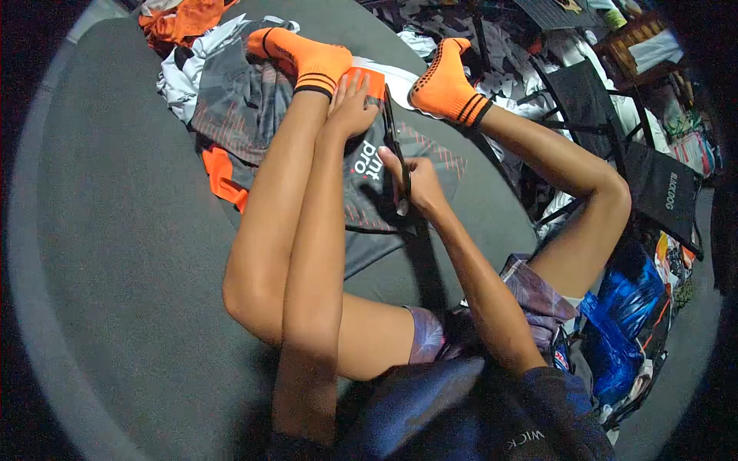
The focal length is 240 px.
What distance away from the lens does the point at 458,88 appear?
0.343 meters

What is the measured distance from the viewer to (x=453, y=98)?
1.143 feet

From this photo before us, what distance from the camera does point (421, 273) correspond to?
1.341ft

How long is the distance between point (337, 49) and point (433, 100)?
206mm

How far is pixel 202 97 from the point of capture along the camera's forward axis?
1.092ft

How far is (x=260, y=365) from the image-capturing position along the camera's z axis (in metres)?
0.246

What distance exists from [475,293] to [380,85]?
38.8cm

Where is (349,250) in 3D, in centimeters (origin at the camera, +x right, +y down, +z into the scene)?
(-3.4, 2.5, 40.3)

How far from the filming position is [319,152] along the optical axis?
306 mm

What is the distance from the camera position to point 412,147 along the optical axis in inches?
15.13

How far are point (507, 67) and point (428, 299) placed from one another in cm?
107.1

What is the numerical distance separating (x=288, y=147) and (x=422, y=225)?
249 millimetres

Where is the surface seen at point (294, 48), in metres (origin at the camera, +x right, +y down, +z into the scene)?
(-0.134, -0.335, 0.310)

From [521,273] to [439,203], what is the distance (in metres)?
0.241

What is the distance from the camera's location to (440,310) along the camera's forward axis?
41.3 centimetres

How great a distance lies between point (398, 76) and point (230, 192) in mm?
386

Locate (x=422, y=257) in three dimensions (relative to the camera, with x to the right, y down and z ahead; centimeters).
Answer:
(9.4, 3.8, 40.4)

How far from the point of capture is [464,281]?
31.4cm
